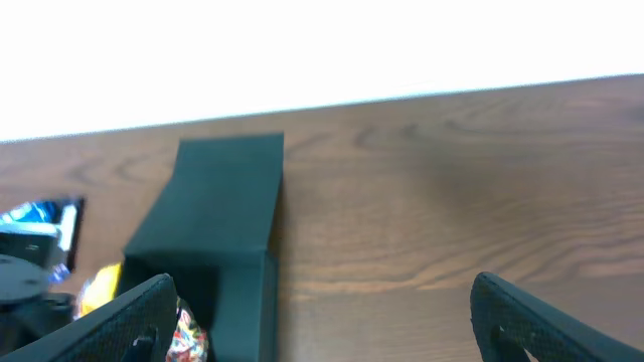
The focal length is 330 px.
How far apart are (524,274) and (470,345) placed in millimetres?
129

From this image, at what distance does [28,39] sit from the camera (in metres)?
0.520

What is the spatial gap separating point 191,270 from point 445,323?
0.371 metres

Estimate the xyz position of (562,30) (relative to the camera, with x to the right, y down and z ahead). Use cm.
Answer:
(39.9, -24.3, 52.8)

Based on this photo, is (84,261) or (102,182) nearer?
(84,261)

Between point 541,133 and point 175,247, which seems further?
point 541,133

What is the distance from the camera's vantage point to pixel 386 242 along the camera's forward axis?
0.496 m

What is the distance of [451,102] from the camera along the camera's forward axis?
23.94 inches

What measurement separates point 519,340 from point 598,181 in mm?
592

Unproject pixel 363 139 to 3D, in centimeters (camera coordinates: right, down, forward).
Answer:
(8.0, -7.2, 58.8)

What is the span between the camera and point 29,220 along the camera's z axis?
0.531 m

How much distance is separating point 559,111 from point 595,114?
0.056 metres

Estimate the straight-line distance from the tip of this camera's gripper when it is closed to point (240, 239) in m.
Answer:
0.364

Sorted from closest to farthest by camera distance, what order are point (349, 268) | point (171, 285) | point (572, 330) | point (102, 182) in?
point (572, 330) → point (171, 285) → point (349, 268) → point (102, 182)

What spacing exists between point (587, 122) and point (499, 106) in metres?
0.143

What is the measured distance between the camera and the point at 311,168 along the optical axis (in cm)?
57.0

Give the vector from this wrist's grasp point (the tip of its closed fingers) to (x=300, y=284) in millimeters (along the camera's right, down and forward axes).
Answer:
(-27, 119, 385)

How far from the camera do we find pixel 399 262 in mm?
480

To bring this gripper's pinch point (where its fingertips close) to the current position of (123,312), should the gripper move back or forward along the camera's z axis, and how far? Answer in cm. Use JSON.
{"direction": "back", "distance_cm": 2.2}

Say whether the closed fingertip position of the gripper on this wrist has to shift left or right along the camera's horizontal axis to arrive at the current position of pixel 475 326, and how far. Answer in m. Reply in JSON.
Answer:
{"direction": "right", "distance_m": 0.045}

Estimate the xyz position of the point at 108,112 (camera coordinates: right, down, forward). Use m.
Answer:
(-0.420, -0.134, 0.645)

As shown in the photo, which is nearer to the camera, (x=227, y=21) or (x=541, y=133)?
(x=227, y=21)

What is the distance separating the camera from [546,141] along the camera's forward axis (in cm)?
55.1

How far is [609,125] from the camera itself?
1.817 ft

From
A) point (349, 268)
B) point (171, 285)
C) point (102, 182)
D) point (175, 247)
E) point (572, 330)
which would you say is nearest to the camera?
point (572, 330)

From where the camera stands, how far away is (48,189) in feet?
1.970
